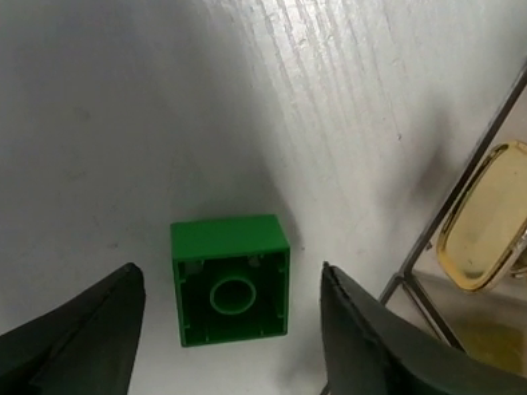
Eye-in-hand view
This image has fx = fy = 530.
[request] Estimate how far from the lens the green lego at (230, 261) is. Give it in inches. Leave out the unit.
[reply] 5.8
